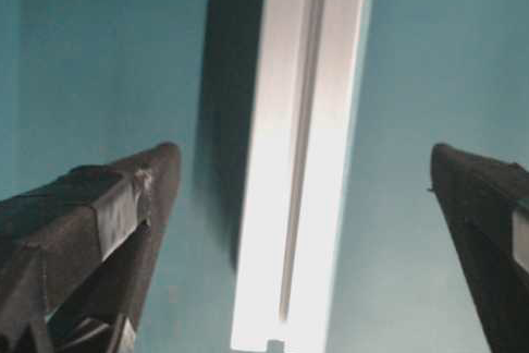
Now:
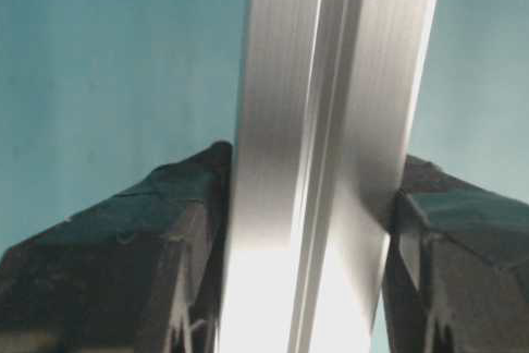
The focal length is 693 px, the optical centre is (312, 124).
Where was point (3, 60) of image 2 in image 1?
out of view
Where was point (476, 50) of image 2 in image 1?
[505, 140]
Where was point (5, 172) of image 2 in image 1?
out of view
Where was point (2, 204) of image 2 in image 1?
out of view
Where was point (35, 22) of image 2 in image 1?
out of view
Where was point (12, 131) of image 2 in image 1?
out of view
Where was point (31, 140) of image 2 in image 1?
out of view
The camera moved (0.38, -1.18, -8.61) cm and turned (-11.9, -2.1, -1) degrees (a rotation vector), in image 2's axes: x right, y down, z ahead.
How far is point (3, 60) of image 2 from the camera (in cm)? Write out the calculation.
Match in image 1: out of view, so can't triangulate
Depth ≈ 35.6 cm
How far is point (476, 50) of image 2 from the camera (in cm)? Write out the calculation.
Match in image 1: (505, 140)
Lens distortion: small
Without the rotation = (505, 140) rotated by (11.9, 2.1, 1) degrees = (537, -2)
Shift in x = 537 − 476 = 61 px
Pixels from centre = 537 − 312 = 225 px
Depth = (focal length × move right − pixels from centre × move ahead) ÷ shift = (693 × 0.38 − 225 × (-8.61)) ÷ 61 = (263.34 − (-1937.25)) ÷ 61 = 2200.59 ÷ 61 = 36.1 cm
